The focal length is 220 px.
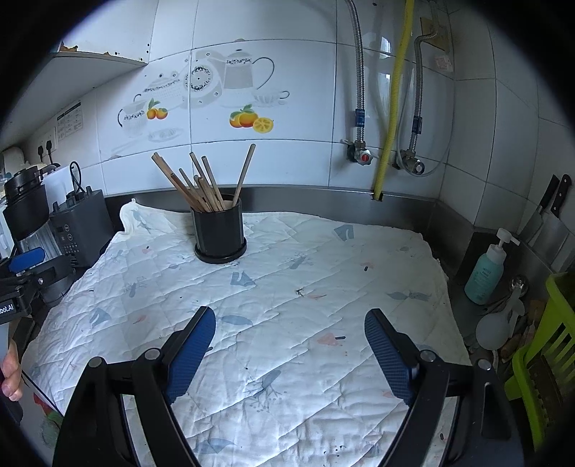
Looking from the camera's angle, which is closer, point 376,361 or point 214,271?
point 376,361

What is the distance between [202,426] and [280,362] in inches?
5.10

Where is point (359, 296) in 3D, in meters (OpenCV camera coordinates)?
(0.121, 0.083, 0.358)

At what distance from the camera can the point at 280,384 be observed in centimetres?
22.5

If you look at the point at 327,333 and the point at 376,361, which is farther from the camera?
the point at 327,333

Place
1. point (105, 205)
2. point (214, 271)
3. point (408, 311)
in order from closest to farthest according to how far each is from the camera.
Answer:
point (408, 311) < point (214, 271) < point (105, 205)

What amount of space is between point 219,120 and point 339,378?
539 mm

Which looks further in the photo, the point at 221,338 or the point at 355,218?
the point at 355,218

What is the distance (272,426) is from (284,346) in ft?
0.37

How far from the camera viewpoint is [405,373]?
61 millimetres

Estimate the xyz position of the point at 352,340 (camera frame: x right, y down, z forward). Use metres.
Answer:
(0.089, 0.129, 0.281)

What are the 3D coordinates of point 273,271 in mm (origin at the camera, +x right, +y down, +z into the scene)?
(-29, 44, 415)

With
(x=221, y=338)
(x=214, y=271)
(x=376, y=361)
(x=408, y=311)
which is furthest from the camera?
(x=214, y=271)

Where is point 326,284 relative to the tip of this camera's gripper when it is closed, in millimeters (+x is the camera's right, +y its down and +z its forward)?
(66, 28, 256)

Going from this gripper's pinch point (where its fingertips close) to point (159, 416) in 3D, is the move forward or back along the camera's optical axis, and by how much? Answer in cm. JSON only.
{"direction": "back", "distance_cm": 8.9}

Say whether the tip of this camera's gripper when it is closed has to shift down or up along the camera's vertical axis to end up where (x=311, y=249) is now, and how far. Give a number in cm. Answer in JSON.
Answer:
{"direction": "up", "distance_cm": 3.5}

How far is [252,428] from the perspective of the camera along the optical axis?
6.94 inches

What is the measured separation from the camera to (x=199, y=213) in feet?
1.24

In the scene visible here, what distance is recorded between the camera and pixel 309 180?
0.51 meters

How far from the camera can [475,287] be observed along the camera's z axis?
333mm

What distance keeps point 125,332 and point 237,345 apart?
189 millimetres

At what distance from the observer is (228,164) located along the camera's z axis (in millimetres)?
484

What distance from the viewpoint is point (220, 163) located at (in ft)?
1.58

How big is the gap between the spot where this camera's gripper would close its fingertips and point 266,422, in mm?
164

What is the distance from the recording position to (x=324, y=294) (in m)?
0.37

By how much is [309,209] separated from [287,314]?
274 millimetres

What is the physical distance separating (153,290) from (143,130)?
409 millimetres
